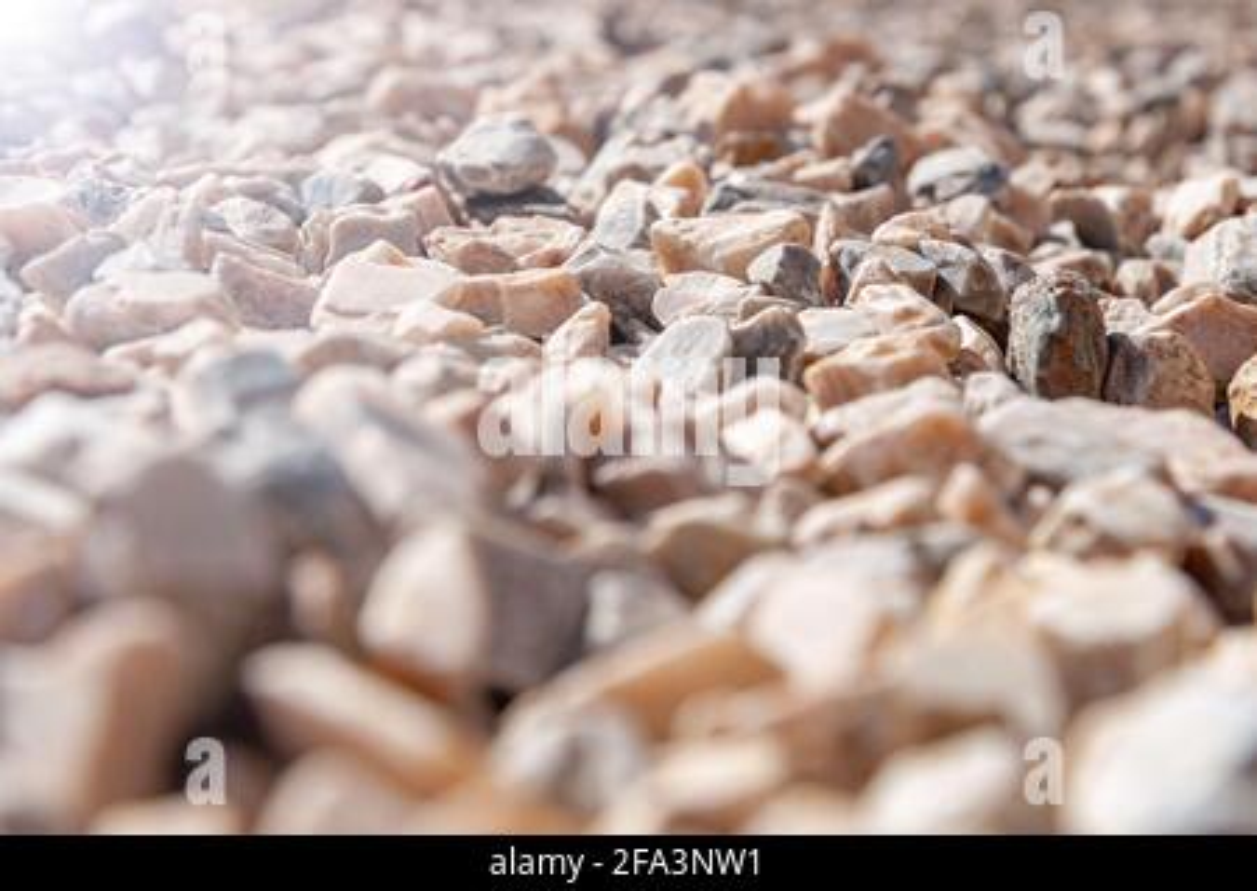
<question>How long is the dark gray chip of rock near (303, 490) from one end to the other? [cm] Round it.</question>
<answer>2</answer>
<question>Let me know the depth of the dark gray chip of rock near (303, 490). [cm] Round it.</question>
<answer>30</answer>
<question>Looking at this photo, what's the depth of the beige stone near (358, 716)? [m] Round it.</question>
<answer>0.27</answer>
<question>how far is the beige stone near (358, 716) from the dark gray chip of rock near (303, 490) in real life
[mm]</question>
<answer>34</answer>
